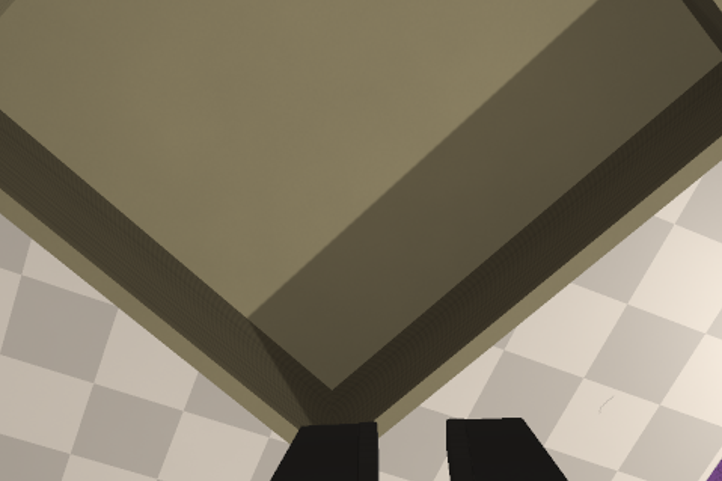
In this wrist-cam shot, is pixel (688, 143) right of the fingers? Yes
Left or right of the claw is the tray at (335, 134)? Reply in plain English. Left, that's it.
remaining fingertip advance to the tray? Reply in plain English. Estimated 0.152 metres.
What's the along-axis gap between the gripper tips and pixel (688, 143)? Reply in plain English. Looks like 0.129 metres.
